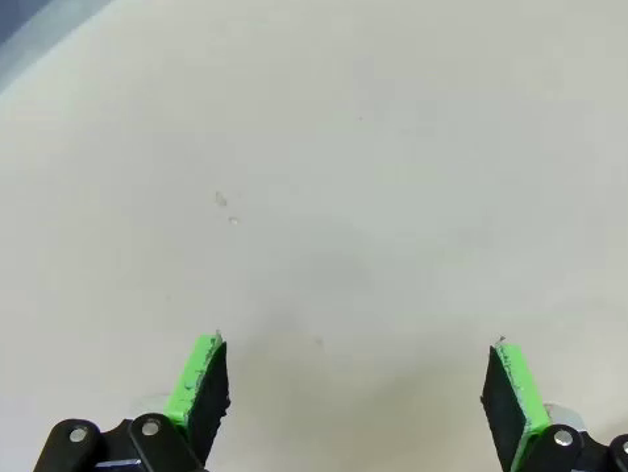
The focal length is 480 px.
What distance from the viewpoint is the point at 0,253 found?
283 millimetres

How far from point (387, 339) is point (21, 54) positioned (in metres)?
1.69

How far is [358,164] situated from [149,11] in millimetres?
176

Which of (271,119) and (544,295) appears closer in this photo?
(544,295)

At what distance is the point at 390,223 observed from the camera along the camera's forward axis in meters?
0.24

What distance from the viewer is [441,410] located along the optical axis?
8.81 inches

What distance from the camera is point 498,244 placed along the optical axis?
227mm

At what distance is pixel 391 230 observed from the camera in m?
0.24

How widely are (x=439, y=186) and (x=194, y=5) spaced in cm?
18.8

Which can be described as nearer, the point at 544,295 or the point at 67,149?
the point at 544,295

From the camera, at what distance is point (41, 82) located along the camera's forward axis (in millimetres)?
291

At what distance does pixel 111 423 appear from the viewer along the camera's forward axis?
255 mm

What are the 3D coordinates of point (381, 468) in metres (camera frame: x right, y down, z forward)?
(0.034, 0.120, 0.226)

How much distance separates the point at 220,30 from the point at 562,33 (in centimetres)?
20.1

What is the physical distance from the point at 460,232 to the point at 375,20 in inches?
5.01

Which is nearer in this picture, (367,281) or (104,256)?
(367,281)

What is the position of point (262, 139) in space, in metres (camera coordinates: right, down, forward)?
(-0.028, -0.052, 0.254)

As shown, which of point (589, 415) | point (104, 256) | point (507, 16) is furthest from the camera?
point (104, 256)

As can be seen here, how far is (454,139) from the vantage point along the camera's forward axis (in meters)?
0.24

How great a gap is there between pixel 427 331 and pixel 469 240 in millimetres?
50

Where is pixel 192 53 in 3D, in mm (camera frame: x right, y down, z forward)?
(-74, -110, 268)

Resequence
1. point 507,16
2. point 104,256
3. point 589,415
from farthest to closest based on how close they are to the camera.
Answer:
point 104,256 > point 507,16 > point 589,415

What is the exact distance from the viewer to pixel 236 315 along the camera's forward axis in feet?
0.81
